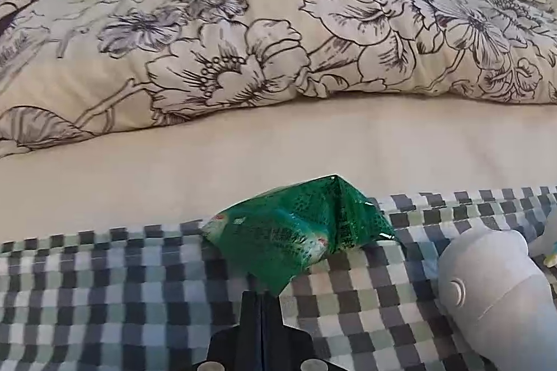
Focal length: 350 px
Tell me how long the crinkly green foil packet at pixel 303,231 is, end to end.
It comes to about 2.4 inches.
